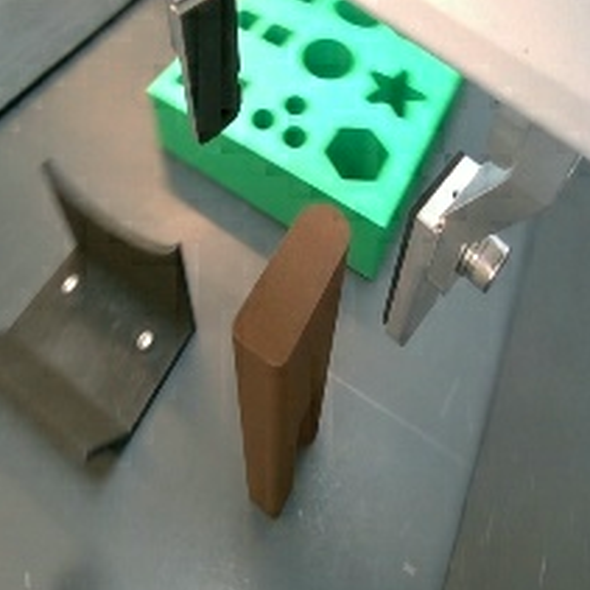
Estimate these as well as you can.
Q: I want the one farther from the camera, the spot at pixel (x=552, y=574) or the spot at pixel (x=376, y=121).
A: the spot at pixel (x=376, y=121)
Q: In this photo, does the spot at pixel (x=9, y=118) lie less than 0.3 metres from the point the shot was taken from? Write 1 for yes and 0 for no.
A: 0
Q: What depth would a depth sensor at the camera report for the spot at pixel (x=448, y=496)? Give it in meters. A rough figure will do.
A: 0.29 metres
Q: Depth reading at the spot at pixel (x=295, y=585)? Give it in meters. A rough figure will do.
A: 0.26 metres
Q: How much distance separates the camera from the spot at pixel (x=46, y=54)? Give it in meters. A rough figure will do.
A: 0.46 metres
